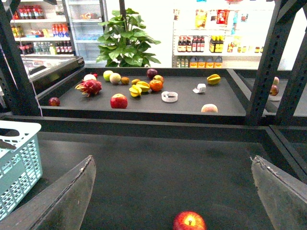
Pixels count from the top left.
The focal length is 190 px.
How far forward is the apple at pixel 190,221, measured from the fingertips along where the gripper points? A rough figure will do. 7 inches
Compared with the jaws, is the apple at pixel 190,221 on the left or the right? right
